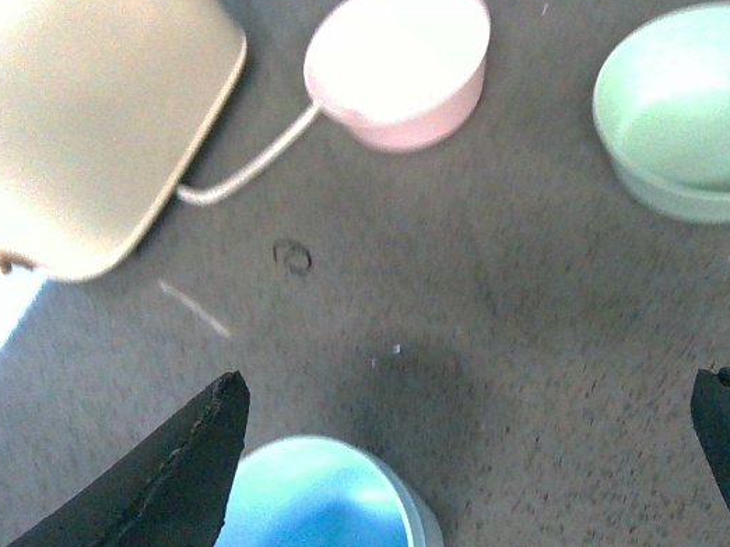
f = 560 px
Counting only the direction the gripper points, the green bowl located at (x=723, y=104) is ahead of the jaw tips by 229 millimeters.
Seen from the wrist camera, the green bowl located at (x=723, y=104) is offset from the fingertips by 164 millimeters right.
